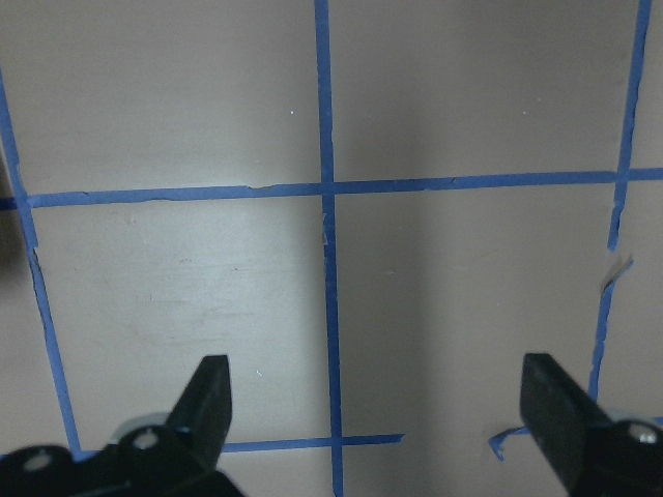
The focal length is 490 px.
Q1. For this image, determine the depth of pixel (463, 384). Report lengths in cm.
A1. Approximately 43.8 cm

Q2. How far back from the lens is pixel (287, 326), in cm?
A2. Approximately 41.5 cm

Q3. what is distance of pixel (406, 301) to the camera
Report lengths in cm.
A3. Approximately 41.4 cm

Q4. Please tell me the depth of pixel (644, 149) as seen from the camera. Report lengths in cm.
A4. Approximately 38.5 cm

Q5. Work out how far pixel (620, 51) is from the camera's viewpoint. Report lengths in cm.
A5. Approximately 36.3 cm

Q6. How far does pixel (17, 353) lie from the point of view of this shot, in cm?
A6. Approximately 41.0 cm

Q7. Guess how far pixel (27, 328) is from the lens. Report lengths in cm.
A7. Approximately 40.4 cm

